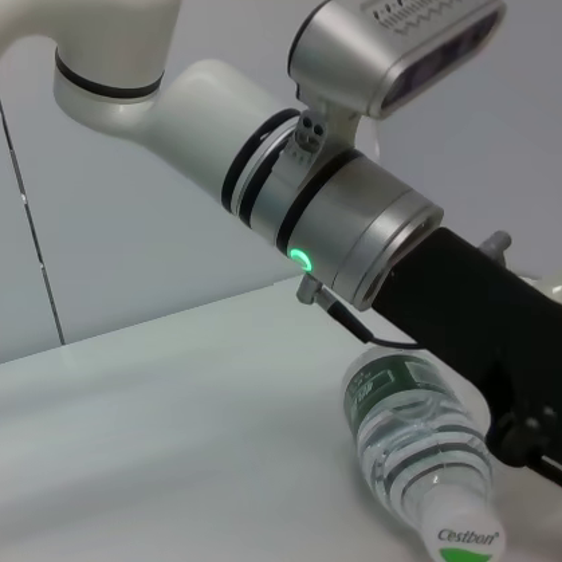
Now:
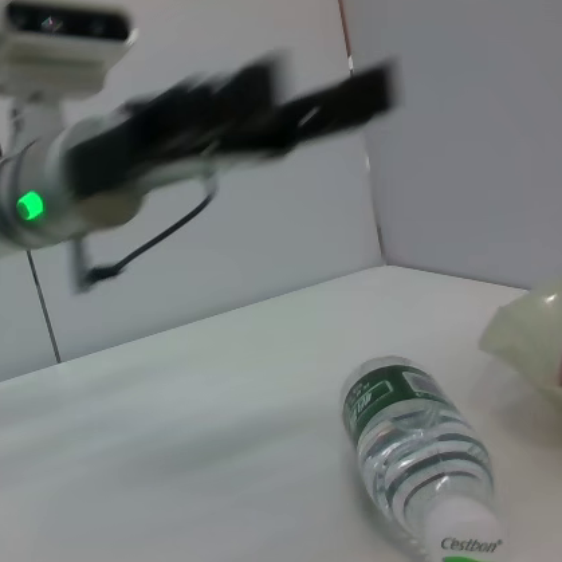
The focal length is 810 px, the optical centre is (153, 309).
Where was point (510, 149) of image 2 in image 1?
[519, 138]
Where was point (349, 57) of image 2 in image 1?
hidden
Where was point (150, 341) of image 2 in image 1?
[154, 323]
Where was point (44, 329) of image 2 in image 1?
[48, 309]
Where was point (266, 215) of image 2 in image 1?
hidden
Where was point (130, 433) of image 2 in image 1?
[132, 416]
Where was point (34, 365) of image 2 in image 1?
[37, 345]
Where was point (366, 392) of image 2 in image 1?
[368, 381]
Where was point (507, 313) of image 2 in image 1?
hidden
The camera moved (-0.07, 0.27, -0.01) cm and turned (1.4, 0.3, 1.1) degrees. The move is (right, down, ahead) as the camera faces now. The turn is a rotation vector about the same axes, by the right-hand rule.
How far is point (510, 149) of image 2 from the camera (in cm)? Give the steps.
Same point in image 1: (519, 138)
Lens distortion: small
Without the rotation = (519, 138) rotated by (-1.4, -0.3, -1.1) degrees = (509, 152)
Parallax in y = 152 - 149 = 3 px, too small to triangulate
Depth by eye ≈ 72.4 cm
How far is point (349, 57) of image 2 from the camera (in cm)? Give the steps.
Same point in image 1: hidden, so can't triangulate
Depth by eye ≈ 91.5 cm
